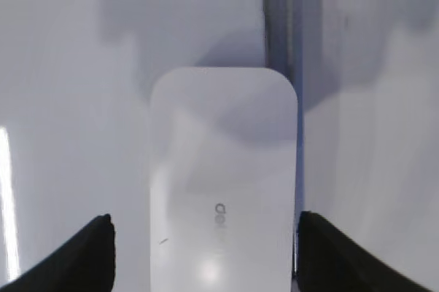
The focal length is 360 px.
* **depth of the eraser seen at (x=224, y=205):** 14.9 cm
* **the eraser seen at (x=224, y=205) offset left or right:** Right: 0.9 cm
